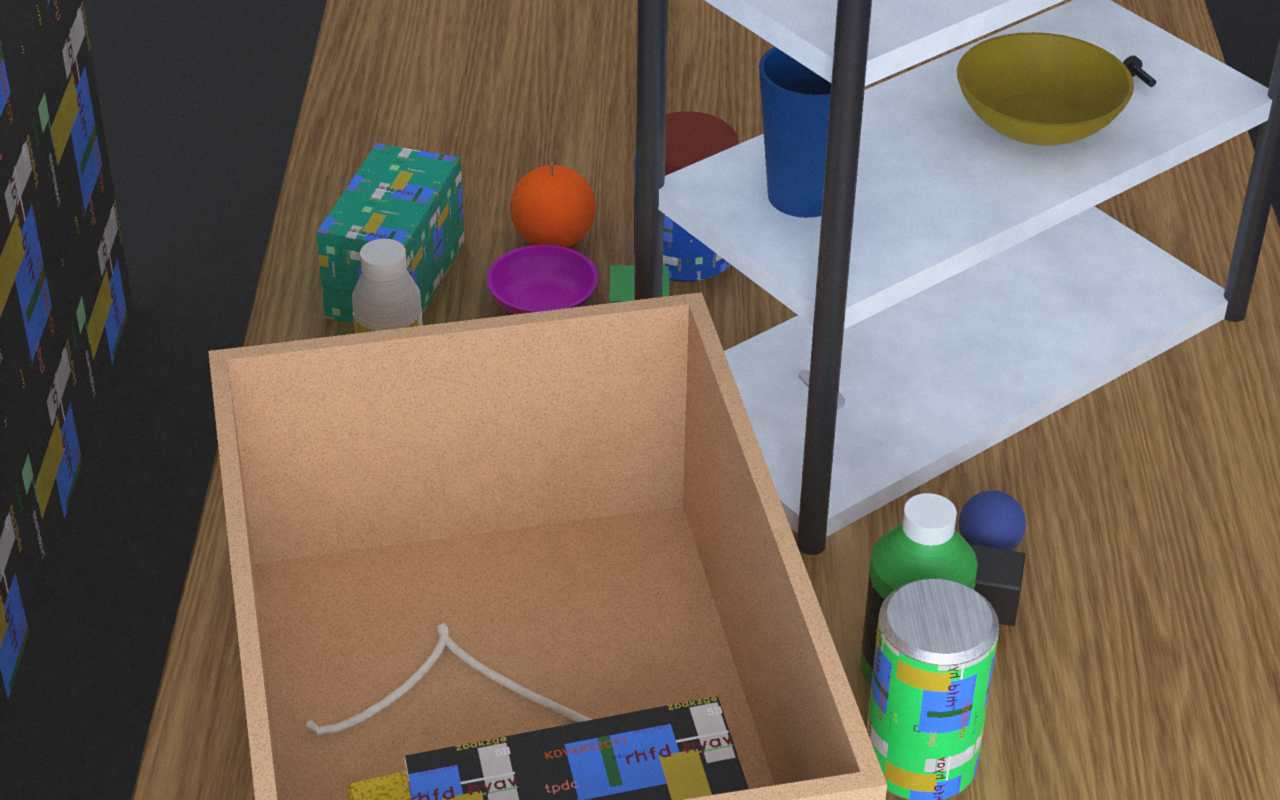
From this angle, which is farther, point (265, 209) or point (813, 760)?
point (265, 209)

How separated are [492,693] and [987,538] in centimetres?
32.9

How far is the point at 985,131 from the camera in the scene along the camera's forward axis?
4.988 ft

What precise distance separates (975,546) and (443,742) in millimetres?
354

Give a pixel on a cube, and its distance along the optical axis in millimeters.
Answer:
[1000, 580], 1415 millimeters

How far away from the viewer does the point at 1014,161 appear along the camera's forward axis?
1494 mm

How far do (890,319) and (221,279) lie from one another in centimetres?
124.7

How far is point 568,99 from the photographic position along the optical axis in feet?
6.202

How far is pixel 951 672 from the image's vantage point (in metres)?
1.249

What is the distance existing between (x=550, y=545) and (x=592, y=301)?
0.862 feet

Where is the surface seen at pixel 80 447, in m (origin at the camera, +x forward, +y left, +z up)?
(2.436, 0.593, -0.050)

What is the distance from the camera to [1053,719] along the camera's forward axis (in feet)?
4.505

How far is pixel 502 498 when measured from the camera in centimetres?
147.2

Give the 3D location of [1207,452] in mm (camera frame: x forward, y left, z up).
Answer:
(1560, -385, -36)

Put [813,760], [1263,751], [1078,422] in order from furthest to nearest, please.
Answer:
[1078,422]
[1263,751]
[813,760]

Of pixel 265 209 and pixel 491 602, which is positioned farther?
pixel 265 209

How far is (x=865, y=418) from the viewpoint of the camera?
1559 millimetres

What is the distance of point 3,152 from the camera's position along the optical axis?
2.130m

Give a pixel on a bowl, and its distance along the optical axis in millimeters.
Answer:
(542, 279), 1694 millimeters
